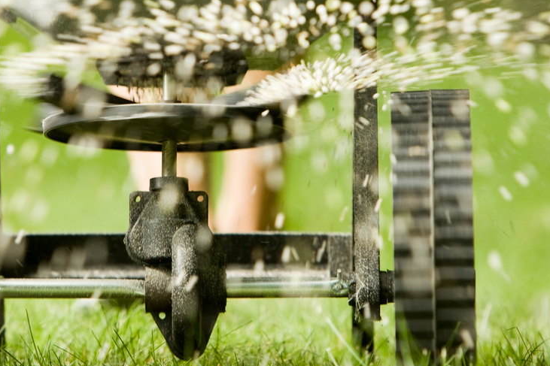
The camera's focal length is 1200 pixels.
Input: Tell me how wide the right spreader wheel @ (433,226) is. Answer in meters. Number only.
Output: 0.060
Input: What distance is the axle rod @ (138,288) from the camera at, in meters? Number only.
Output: 0.945
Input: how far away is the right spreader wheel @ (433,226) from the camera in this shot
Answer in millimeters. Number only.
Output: 911
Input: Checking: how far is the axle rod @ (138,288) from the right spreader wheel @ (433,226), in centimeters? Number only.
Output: 23.3
